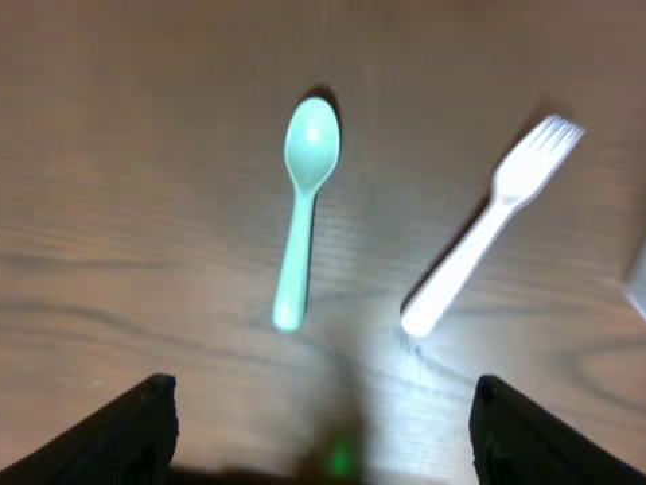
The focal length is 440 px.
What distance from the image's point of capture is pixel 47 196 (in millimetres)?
303

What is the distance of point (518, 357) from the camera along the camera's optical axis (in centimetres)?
29.9

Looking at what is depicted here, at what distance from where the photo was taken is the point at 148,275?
0.315 metres

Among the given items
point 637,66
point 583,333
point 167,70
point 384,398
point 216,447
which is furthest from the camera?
point 216,447

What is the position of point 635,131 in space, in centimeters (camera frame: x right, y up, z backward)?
(17.1, 6.1, -23.9)

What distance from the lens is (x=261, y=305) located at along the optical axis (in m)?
0.311

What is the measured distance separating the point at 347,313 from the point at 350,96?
0.469ft

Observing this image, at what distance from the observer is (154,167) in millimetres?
285

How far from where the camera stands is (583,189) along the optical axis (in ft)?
0.834

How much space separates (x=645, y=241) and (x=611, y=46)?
114mm

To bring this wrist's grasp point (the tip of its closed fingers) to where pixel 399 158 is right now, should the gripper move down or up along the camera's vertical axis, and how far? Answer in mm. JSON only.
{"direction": "up", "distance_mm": 84}

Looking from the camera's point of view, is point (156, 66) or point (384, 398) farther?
point (384, 398)

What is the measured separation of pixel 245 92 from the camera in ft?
0.852

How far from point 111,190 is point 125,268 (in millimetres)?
58

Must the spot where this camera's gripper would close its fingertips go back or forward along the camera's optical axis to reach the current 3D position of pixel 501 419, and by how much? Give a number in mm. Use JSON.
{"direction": "back", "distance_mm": 20}

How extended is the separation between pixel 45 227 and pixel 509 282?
32.5cm

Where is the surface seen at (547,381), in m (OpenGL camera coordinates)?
(0.155, -0.096, -0.303)

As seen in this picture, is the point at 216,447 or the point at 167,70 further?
the point at 216,447

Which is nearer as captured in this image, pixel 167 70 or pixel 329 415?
pixel 167 70

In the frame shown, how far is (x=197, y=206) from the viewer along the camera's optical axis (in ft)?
0.953

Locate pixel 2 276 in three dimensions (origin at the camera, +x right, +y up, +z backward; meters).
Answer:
(-0.252, -0.027, -0.335)

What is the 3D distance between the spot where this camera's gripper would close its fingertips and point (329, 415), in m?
0.264

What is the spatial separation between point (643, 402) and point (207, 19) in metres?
0.374

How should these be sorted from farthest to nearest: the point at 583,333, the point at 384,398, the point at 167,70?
the point at 384,398, the point at 583,333, the point at 167,70

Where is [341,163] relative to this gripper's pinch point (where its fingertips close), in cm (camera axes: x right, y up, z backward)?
(1.3, 8.2, -17.3)

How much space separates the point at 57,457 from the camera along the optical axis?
62 millimetres

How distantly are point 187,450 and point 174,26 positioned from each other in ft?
1.088
